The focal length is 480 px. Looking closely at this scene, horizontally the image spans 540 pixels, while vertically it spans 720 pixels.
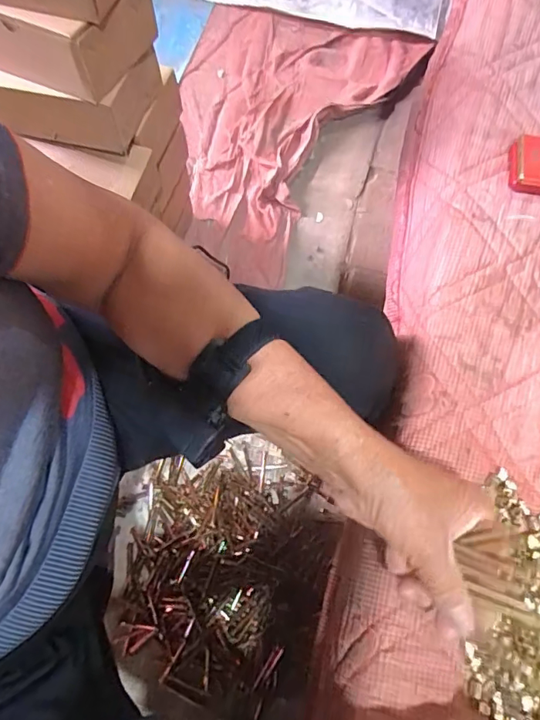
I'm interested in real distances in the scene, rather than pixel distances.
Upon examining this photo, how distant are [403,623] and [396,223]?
0.378m

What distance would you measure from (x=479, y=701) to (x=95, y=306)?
39.0cm

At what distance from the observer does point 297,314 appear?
1.243ft

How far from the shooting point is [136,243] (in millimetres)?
341

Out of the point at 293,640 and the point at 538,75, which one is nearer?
the point at 538,75

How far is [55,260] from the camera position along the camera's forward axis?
0.299m

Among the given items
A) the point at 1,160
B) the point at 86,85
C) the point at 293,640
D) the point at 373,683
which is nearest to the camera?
the point at 1,160

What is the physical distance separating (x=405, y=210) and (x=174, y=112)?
13.92 inches

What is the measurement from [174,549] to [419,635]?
1.658ft

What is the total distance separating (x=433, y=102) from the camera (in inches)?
20.73

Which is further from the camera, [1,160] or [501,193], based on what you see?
[501,193]

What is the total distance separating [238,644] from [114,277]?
0.629 m

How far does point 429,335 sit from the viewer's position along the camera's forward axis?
1.398 feet

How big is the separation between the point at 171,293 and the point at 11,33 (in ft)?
1.255

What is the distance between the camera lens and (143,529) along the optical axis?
2.630ft

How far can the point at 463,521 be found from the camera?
311mm

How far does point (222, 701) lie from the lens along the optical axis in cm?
73.5

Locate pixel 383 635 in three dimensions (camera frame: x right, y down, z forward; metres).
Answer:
(0.078, 0.193, 0.351)

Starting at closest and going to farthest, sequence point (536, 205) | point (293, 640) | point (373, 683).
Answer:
point (373, 683)
point (536, 205)
point (293, 640)

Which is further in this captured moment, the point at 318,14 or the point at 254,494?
the point at 318,14

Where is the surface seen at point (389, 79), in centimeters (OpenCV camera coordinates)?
(25.5, -60.5, 104.3)

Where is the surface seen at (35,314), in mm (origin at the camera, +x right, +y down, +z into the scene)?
(-164, -32, 324)

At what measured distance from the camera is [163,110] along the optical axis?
625 millimetres
